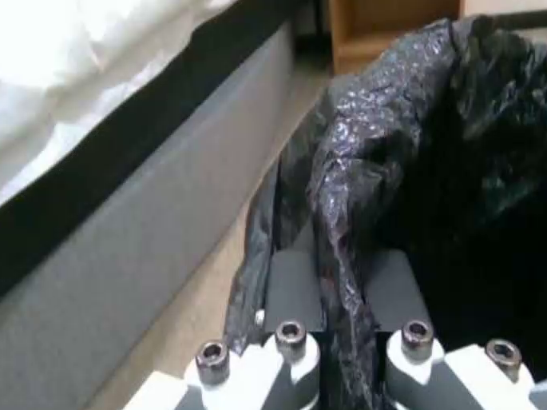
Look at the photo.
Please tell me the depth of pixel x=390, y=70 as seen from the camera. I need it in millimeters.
136 millimeters

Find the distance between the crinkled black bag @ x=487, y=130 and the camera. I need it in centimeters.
15.3 centimeters

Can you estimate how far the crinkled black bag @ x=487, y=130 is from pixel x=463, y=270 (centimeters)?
5.2 centimeters

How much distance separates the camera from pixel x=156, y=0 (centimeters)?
53.8 centimeters

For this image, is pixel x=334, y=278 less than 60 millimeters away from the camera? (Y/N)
N

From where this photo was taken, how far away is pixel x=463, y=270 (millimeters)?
177 millimeters

